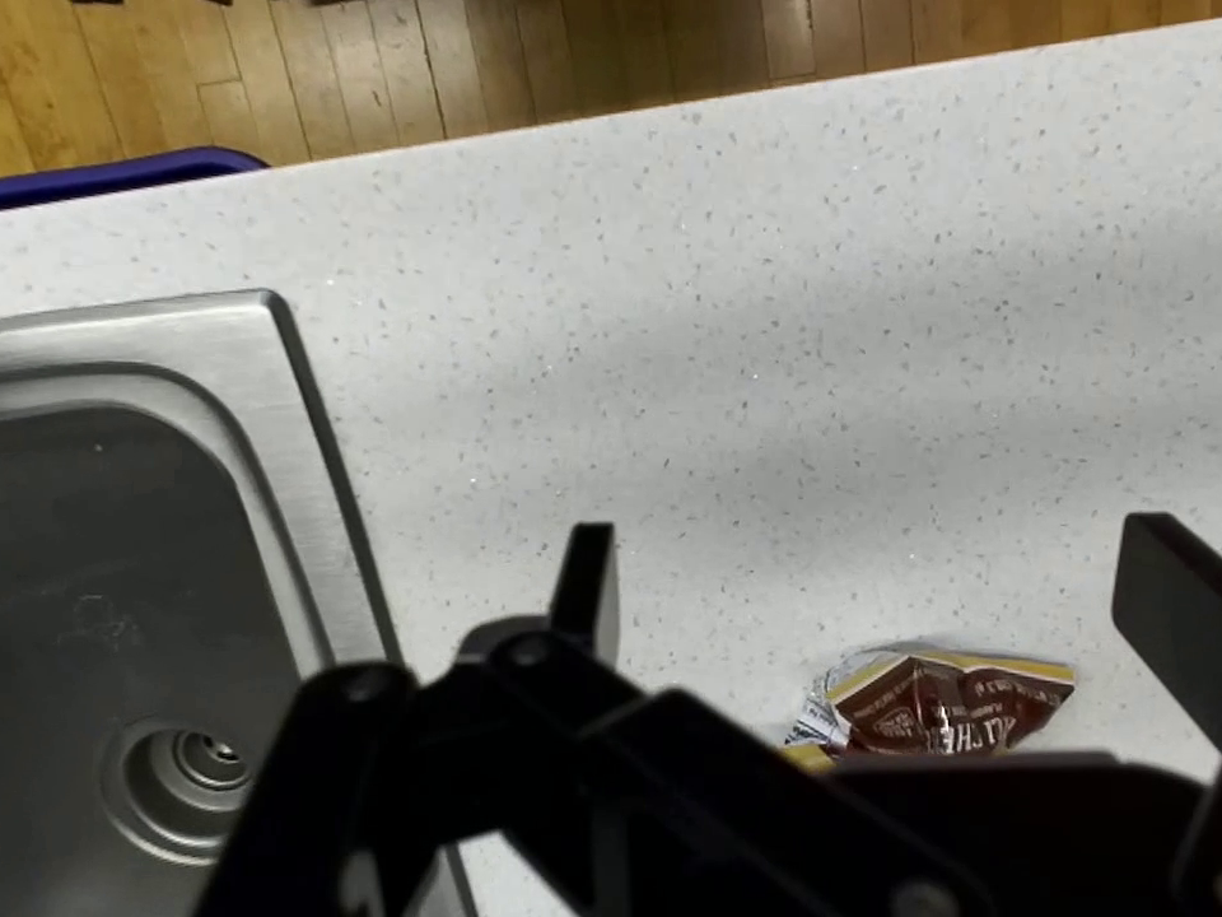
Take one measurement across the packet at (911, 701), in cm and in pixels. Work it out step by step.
Physical size ≈ 11.6 cm
Opposite edges: (801, 710), (1073, 689)
Apparent size = sqrt((1073 - 801)^2 + (710 - 689)^2) = 273 px
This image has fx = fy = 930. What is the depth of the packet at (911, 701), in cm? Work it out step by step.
Depth = focal length * physical size / apparent size = 930 * 11.6 / 273 = 39.5 cm
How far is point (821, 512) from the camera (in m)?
0.39
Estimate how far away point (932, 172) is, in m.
0.34
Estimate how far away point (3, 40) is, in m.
1.16
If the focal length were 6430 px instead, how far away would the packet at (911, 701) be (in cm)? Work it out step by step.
Depth = focal length * physical size / apparent size = 6430 * 11.6 / 273 = 273.2 cm
